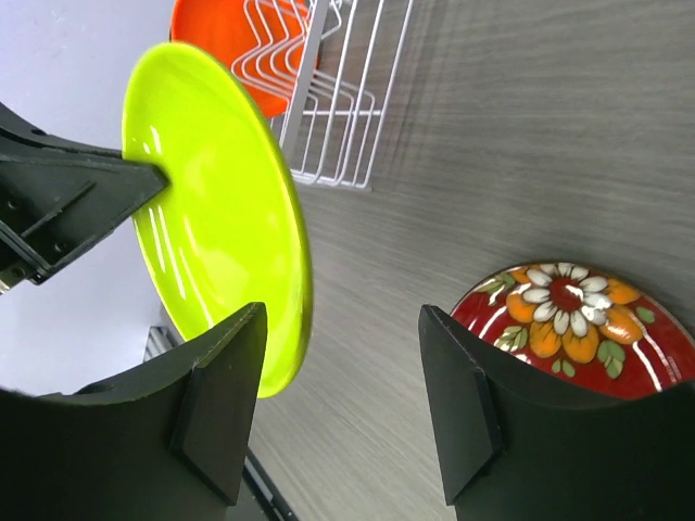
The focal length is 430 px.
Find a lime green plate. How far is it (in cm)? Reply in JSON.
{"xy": [223, 233], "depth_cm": 20.5}
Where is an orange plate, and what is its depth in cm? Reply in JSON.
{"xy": [215, 26], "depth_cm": 43.0}
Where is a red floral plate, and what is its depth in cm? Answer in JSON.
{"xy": [568, 319], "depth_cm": 23.3}
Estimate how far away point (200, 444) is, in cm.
8.4
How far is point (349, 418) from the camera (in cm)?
37.6
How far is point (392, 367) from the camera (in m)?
0.34
